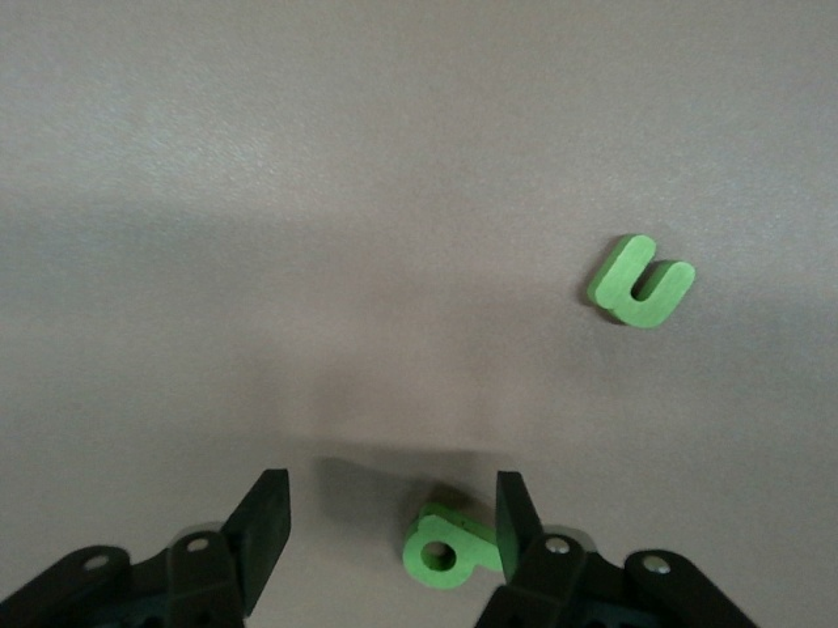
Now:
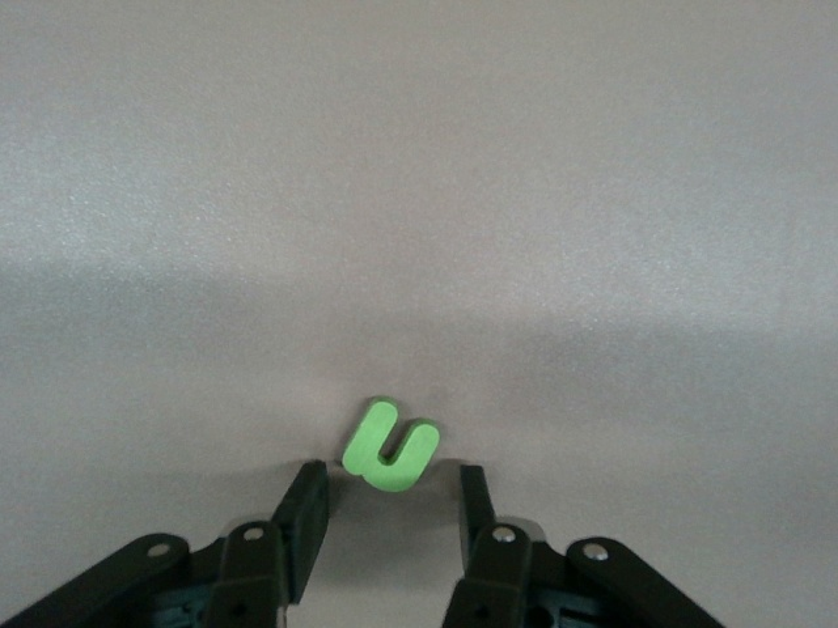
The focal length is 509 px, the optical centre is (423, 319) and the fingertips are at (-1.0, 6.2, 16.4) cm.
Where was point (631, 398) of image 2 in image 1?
out of view
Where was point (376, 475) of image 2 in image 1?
[626, 310]
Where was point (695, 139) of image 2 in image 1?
out of view
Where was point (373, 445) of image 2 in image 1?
[628, 278]
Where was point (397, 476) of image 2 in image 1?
[647, 312]
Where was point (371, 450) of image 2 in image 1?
[624, 284]
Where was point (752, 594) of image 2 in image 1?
out of view
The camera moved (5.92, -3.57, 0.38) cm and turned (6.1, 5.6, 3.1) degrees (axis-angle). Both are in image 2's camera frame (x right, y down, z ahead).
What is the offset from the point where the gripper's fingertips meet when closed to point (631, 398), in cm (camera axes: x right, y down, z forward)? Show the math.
In image 1: out of view, so can't triangulate
Depth ≈ 16.2 cm
Right of the camera = (x - centre x) × depth / focal length = (631 - 423) × 16.2 / 509 = 6.6 cm
Down from the camera = (y - centre y) × depth / focal length = (398 - 319) × 16.2 / 509 = 2.5 cm
Offset = (right, down, depth) - fingertips = (6.6, 2.5, 16.2) - (-1.0, 6.2, 16.4) = (7.6, -3.7, -0.2) cm
Between the fingers? no
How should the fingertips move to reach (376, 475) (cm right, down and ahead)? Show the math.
In image 1: (626, 310)
Lens distortion: small
Without the rotation = (626, 310) rotated by (-6.1, -5.6, -3.1) degrees = (571, 354)
Shift in x = 571 - 376 = 195 px
Pixels from centre = 571 - 423 = 148 px
Depth = (focal length × move right - pixels from centre × move ahead) / shift = (509 × 5.92 - 148 × 0.38) / 195 = (3013.28 - 56.24) / 195 = 2957.04 / 195 = 15.2 cm
Right of the camera = (x - centre x) × depth / focal length = (376 - 423) × 15.2 / 509 = -1.4 cm
Down from the camera = (y - centre y) × depth / focal length = (475 - 319) × 15.2 / 509 = 4.7 cm
Offset = (right, down, depth) - fingertips = (-1.4, 4.7, 15.2) - (-1.0, 6.2, 16.4) = (-0.4, -1.5, -1.2) cm
Between the fingers? maybe
